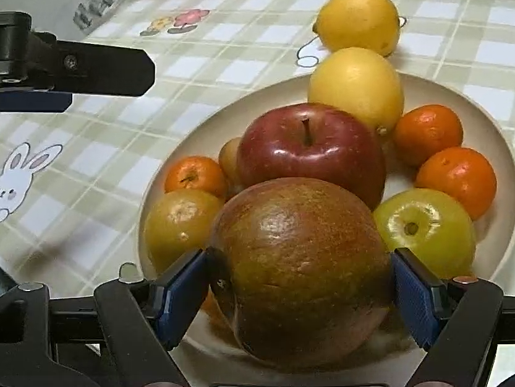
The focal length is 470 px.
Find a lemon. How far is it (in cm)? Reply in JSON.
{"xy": [356, 82], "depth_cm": 24.9}
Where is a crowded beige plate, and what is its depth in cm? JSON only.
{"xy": [497, 235], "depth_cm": 20.0}
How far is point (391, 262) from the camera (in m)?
0.13
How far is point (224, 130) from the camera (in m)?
0.30
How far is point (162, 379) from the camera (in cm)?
6.1
